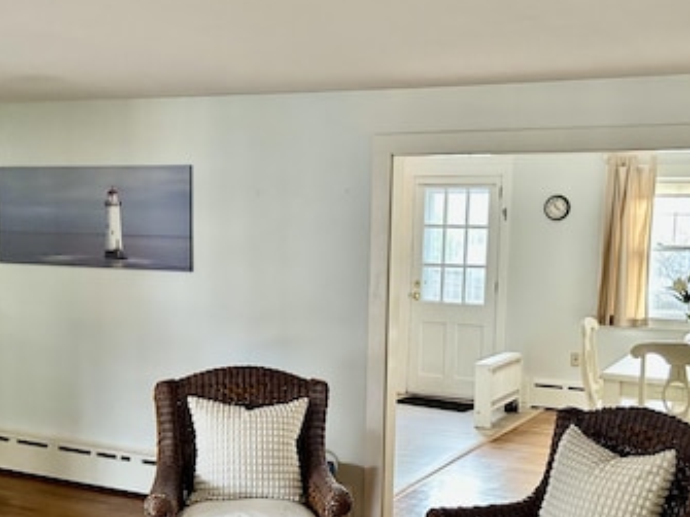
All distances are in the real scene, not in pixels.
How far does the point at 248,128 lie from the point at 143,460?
75.5 inches

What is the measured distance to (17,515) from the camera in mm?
4801

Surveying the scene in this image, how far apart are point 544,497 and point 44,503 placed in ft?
10.1

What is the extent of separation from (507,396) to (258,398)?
4.45 metres

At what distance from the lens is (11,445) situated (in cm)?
563

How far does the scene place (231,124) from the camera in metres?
4.93

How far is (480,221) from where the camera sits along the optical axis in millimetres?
8311

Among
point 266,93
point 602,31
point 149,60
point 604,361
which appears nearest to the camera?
point 602,31

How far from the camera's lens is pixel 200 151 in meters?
5.03

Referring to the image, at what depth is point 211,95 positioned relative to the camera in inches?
194

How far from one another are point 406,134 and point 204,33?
55.8 inches

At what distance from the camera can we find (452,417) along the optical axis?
7.71 metres

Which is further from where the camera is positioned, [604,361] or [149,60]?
[604,361]

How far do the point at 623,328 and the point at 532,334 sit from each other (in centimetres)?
77

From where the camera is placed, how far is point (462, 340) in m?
8.34

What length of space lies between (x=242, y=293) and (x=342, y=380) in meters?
0.73

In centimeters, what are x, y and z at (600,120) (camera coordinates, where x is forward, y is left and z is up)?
(407, -107, 57)

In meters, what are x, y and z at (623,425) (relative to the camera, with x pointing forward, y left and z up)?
(3.03, -0.89, -0.53)

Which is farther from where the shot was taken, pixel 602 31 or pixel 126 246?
pixel 126 246

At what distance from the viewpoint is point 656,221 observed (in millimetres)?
7713

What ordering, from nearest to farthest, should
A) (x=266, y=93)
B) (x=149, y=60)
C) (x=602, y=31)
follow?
(x=602, y=31) < (x=149, y=60) < (x=266, y=93)

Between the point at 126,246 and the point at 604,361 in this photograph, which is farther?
the point at 604,361

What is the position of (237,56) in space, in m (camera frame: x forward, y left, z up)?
(3.71, 0.41, 0.77)
